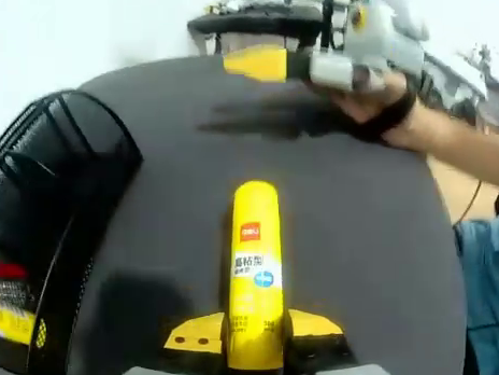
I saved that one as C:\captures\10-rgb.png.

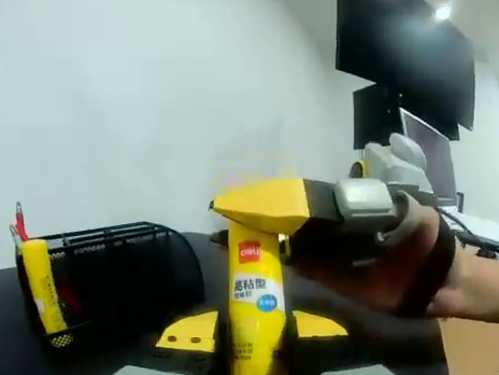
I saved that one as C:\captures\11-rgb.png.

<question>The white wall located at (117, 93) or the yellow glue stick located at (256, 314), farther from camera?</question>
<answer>white wall</answer>
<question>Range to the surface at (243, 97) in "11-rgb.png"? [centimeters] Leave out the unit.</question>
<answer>101.3</answer>
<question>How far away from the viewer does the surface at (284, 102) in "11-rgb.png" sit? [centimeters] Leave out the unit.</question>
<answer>132.0</answer>
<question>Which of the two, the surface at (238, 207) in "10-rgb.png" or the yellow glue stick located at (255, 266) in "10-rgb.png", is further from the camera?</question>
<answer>surface at (238, 207) in "10-rgb.png"</answer>
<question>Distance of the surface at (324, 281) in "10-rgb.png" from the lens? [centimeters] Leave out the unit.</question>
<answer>13.3</answer>
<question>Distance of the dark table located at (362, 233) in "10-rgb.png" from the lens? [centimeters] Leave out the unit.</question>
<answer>15.3</answer>
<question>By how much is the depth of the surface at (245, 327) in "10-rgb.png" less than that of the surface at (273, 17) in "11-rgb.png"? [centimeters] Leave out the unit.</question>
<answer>115.1</answer>
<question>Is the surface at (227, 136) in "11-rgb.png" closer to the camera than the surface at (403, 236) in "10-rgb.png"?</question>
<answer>no</answer>
